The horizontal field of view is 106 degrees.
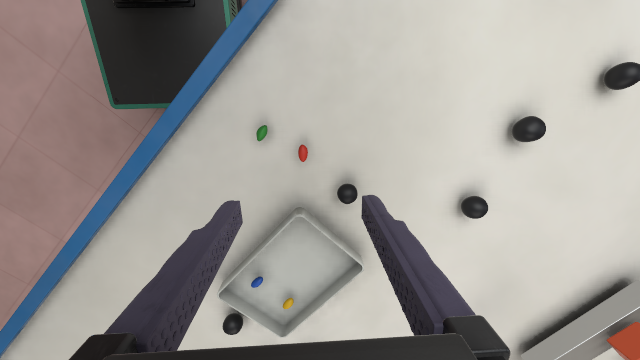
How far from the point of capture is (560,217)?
366mm

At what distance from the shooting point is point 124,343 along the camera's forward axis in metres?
0.065

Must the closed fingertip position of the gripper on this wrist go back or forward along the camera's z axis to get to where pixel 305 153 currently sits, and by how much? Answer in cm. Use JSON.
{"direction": "forward", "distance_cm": 13.4}

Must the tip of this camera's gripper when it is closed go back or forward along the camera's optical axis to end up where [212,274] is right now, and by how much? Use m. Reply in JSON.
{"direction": "back", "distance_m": 0.053}

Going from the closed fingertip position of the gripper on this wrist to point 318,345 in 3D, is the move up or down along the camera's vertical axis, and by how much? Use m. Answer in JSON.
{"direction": "down", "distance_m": 0.017}

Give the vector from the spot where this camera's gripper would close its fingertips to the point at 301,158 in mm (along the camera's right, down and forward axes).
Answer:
(-11, -46, 135)

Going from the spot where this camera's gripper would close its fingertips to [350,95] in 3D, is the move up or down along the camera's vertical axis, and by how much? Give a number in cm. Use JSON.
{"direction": "up", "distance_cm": 12.2}

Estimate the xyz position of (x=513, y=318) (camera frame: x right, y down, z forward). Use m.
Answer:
(0.337, 0.241, 0.427)

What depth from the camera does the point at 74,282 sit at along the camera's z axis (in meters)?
0.364

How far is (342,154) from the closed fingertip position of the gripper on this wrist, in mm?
168

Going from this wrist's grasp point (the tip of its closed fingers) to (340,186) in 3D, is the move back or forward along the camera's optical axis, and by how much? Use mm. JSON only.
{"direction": "forward", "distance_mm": 153}

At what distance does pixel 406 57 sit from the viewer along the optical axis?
28.7 cm

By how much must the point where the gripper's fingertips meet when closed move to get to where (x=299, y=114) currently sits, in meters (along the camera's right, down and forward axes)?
(-0.013, -0.100, 0.135)

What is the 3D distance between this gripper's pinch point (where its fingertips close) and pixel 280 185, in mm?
169

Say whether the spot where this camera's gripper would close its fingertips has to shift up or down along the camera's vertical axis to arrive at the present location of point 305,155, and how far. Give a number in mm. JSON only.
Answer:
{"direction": "up", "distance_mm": 50}

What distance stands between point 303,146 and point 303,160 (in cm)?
1.7

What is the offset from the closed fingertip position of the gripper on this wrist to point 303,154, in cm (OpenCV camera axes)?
(-0.8, -5.1, 13.3)

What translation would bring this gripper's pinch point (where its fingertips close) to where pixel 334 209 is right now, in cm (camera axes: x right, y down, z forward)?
(3.3, 2.2, 17.8)
